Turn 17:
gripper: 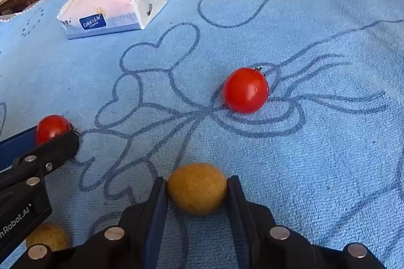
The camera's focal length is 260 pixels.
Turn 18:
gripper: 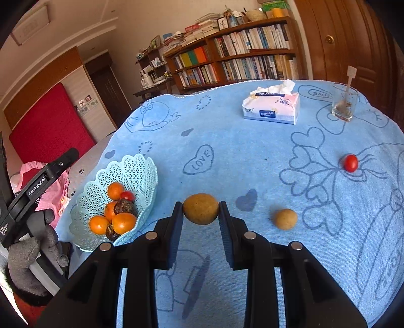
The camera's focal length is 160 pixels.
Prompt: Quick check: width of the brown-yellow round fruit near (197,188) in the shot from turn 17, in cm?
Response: It's about 2.7 centimetres across.

